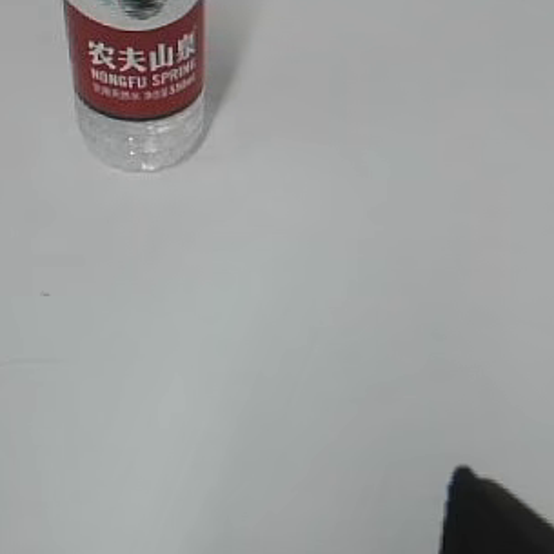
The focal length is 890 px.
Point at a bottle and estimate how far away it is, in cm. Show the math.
Position in the image: (137, 60)
Endpoints: (69, 60), (205, 58)
Span in pixels = sqrt((205 - 69)^2 + (60 - 58)^2) = 136 px
True span ≈ 6.6 cm
Distance = focal length * true span / span in pixels = 890 * 6.6 / 136 = 43.2 cm
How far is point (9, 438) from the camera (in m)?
0.382
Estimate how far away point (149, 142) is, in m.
0.453
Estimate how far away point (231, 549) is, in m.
0.363
